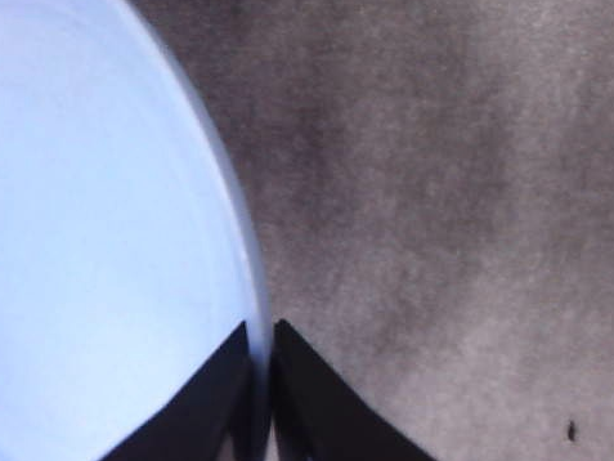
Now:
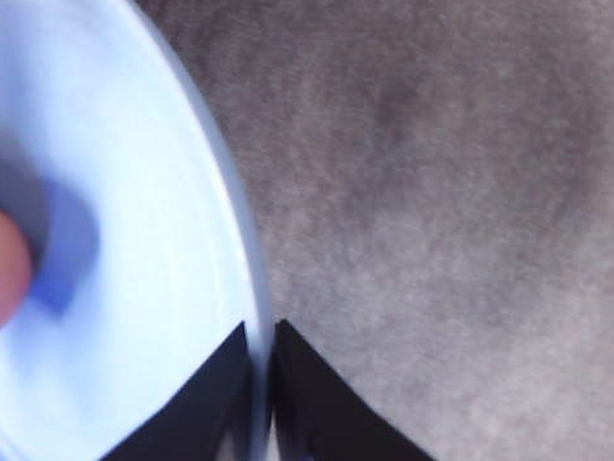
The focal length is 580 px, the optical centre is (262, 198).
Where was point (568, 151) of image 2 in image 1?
[338, 226]
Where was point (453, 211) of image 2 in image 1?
hidden
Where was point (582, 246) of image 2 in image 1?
[357, 310]
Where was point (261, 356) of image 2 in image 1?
on the gripper
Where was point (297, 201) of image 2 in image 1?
hidden
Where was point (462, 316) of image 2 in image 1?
hidden
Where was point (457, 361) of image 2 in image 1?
hidden
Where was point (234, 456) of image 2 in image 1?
on the gripper
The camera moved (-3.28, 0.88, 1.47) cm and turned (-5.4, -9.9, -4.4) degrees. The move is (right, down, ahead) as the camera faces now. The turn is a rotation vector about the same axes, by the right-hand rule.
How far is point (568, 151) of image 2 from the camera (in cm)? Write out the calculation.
Same point in image 1: (338, 226)
Lens distortion: small
Corrected for the turn = (338, 226) rotated by (5.4, 9.9, 4.4) degrees = (443, 181)
Disparity in x = 443 − 568 = -125 px
Pixels from centre = 443 − 262 = 181 px
Depth = (focal length × move right − pixels from centre × move ahead) / disparity = (580 × (-3.28) − 181 × 1.47) / (-125) = (-1902.4 − 266.07) / (-125) = -2168.47 / (-125) = 17.3 cm
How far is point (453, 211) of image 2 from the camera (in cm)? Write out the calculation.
Same point in image 1: hidden, so can't triangulate
Depth by eye ≈ 19.8 cm
